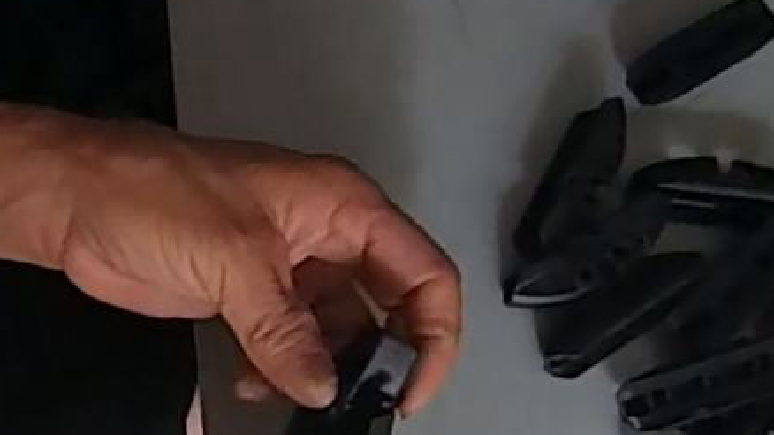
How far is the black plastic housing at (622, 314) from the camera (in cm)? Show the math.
Edges: (543, 363), (704, 256)
Real size ≈ 7.2 cm
Size in the image = √((704 - 543)² + (363 - 256)²) = 193 px
Focal length ≈ 1010 px
Depth = focal length · real size / size in the image = 1010 · 7.2 / 193 = 37.7 cm
